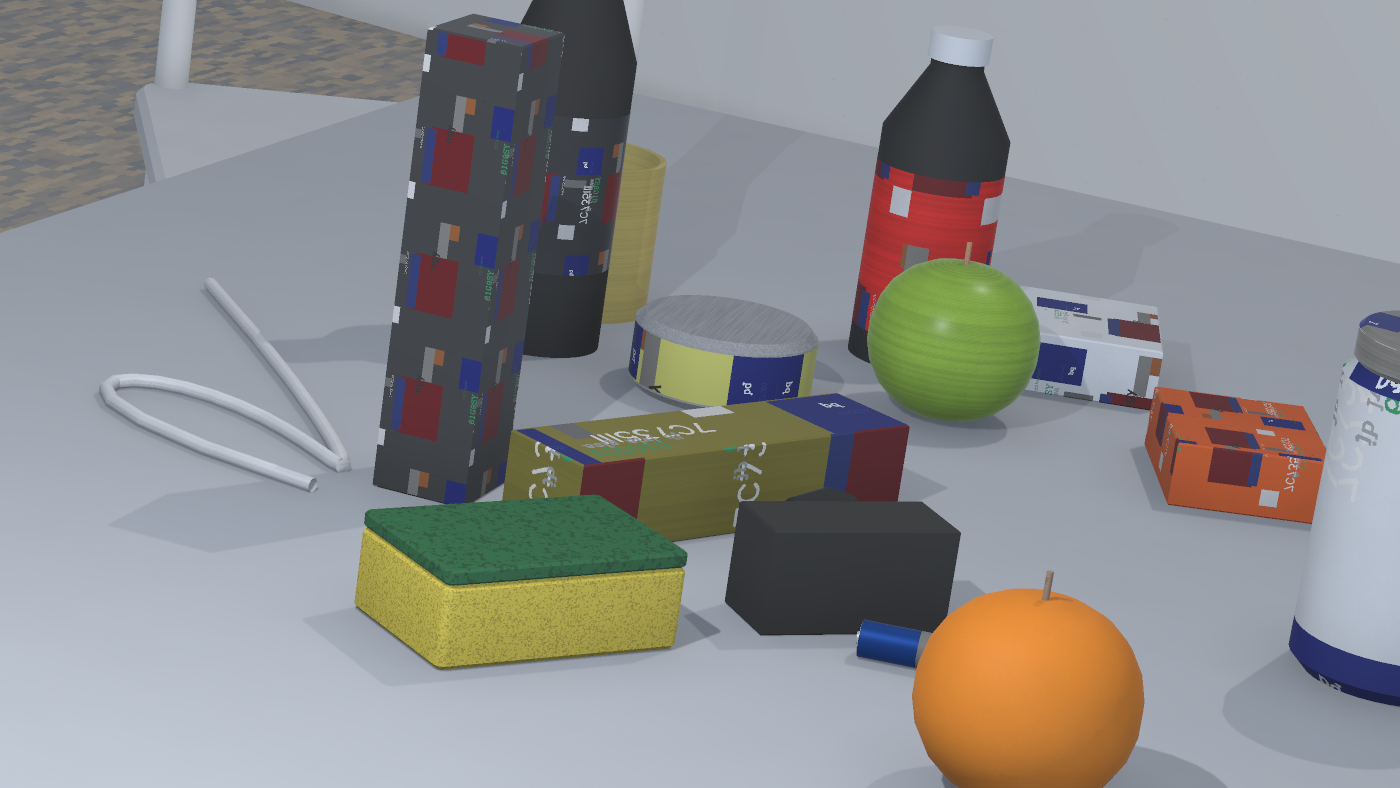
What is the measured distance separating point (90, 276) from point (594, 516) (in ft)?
1.475

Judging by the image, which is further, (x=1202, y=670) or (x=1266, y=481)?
(x=1266, y=481)

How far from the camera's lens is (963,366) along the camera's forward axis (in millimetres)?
1723

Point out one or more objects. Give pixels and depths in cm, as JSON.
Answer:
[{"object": "bottle", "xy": [934, 172], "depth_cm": 180.5}]

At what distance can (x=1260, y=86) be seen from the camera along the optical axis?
5.041 metres

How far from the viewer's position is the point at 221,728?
50.61 inches

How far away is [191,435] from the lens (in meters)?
1.566

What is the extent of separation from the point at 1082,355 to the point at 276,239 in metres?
0.409

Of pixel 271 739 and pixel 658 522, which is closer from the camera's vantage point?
pixel 271 739

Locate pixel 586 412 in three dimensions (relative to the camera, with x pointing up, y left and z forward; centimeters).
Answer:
(-0.8, 5.1, 169.6)

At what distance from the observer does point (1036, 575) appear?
156.4cm

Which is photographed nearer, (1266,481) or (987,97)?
(1266,481)

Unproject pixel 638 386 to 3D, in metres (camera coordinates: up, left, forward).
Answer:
(0.003, 0.028, 1.739)

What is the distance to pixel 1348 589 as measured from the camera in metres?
1.464

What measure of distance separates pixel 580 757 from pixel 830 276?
0.719 metres

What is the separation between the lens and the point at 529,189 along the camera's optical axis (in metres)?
1.531

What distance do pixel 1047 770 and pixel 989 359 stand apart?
464mm

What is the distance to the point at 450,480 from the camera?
1.542m
